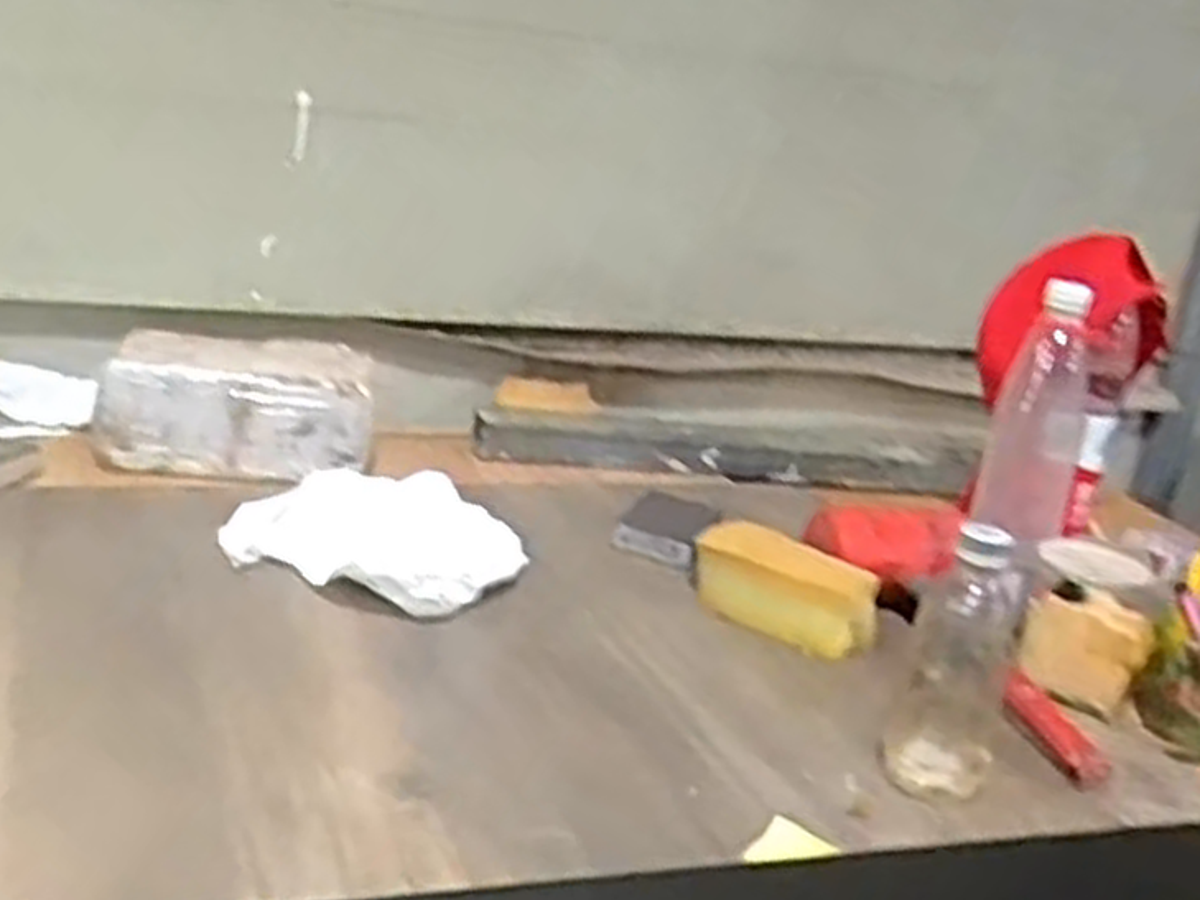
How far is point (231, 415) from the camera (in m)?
1.09
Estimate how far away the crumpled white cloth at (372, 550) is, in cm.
95.9
